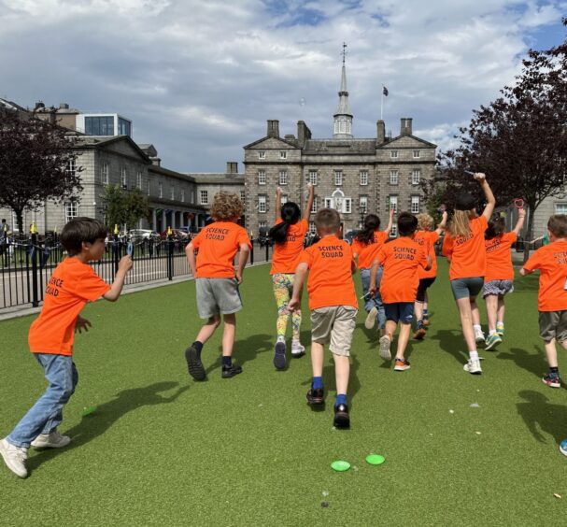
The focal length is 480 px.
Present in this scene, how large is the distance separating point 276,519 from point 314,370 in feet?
5.34

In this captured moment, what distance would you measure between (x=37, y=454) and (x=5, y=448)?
1.20ft

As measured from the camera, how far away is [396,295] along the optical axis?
523 centimetres

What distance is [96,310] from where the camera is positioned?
874 cm

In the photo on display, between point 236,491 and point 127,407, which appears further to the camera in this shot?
point 127,407

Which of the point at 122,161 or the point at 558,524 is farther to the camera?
the point at 122,161

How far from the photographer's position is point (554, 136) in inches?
725

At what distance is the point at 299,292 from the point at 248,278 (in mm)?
11634

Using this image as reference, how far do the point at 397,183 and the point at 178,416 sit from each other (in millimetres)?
66684

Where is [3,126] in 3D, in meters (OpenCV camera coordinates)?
(-14.58, -7.12, 25.00)

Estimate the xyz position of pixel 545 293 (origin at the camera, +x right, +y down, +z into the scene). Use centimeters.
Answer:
(241, 28, 443)

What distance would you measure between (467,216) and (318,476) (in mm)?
3491

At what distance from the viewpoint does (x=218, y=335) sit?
712cm

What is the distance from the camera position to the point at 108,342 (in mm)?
6352

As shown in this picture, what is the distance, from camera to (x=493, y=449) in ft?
10.8

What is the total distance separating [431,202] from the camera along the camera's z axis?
44094 mm

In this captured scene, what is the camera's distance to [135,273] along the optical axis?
51.7 feet

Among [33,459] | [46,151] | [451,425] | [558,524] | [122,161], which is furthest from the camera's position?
[122,161]

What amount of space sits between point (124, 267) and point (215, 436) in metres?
1.37

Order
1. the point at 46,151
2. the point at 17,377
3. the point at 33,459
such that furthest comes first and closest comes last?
the point at 46,151 → the point at 17,377 → the point at 33,459

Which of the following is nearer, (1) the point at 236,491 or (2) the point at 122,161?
(1) the point at 236,491

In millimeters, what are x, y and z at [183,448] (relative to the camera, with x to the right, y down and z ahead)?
(-676, 1255, 3252)

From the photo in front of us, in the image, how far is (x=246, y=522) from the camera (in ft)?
7.98
